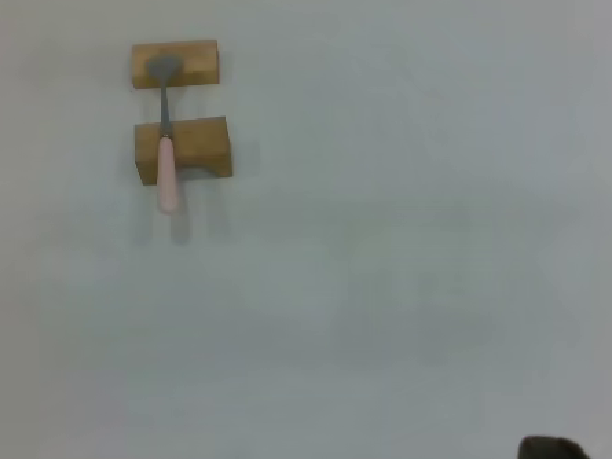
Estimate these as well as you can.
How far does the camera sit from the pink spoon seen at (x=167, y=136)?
553 millimetres
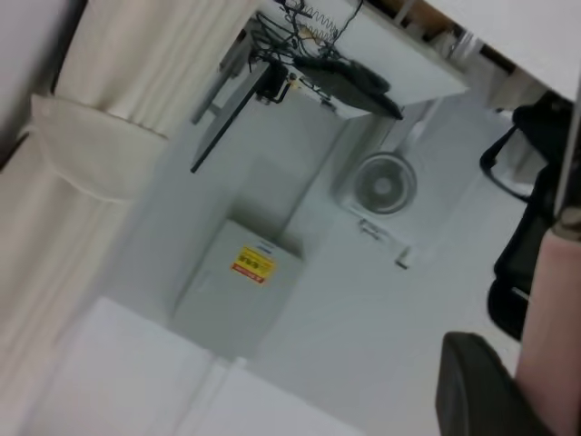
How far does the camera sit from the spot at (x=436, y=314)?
3045 millimetres
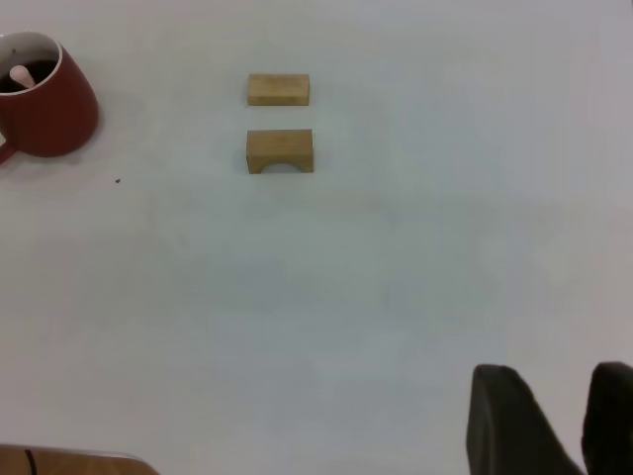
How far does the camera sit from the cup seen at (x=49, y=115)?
551 millimetres
